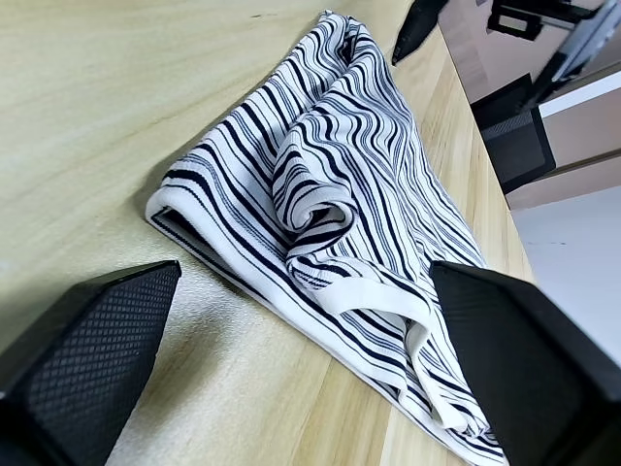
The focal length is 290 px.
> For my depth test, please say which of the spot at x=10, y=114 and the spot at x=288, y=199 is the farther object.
spot at x=288, y=199
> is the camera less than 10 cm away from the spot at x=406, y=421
nope
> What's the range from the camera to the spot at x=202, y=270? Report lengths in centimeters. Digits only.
11.3
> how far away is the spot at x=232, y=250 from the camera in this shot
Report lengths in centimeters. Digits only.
11.1
